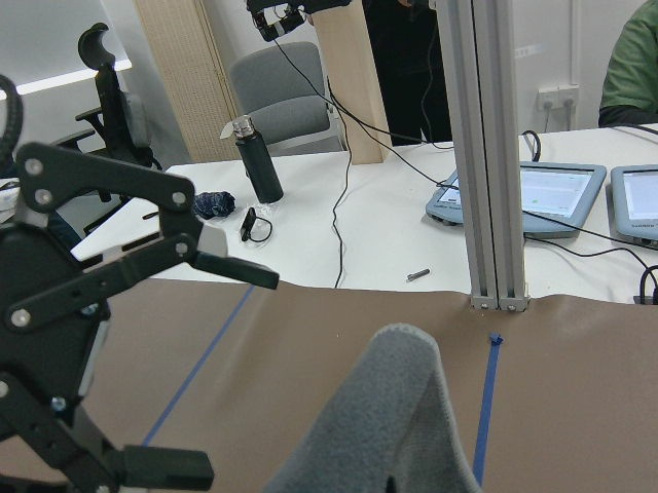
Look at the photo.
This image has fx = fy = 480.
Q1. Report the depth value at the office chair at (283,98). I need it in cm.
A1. About 241.1 cm.

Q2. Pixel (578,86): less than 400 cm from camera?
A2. Yes.

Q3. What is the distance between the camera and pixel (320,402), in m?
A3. About 0.579 m.

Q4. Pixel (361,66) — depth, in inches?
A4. About 45.5 in.

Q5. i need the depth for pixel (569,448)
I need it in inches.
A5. About 18.0 in.

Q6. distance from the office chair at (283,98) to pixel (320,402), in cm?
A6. About 207.0 cm.

